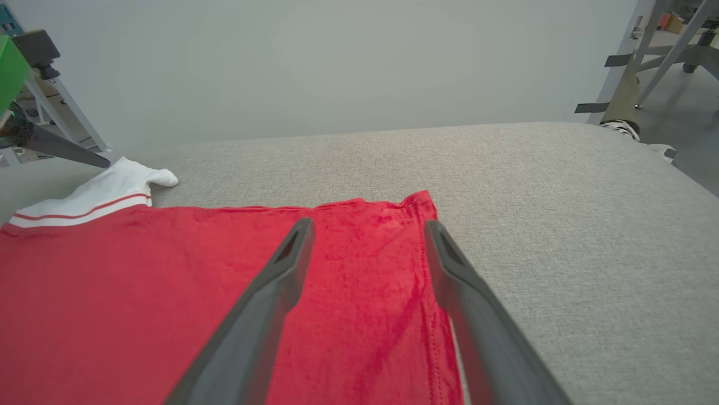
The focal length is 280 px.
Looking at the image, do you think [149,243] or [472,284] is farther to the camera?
[149,243]

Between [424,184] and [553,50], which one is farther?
[553,50]

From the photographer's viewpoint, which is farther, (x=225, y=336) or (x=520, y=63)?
(x=520, y=63)

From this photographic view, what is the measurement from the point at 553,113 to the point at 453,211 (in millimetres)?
514

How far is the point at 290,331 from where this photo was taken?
17.2 centimetres

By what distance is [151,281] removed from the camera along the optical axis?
0.207m

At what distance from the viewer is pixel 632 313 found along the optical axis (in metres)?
0.165

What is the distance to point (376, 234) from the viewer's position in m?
0.220

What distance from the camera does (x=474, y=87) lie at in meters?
0.555

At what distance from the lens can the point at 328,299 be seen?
7.29 inches

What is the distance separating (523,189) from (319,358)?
230 mm

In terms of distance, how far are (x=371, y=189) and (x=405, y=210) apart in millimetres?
47

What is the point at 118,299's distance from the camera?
0.651 feet

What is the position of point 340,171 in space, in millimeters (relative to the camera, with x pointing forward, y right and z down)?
(304, -19, -32)

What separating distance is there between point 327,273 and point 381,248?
1.75 inches

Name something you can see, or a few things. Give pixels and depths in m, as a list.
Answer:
- pale wall [336,62]: 0.542 m

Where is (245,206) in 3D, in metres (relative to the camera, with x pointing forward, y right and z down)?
(0.268, -0.109, 0.005)

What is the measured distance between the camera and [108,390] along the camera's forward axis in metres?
0.155
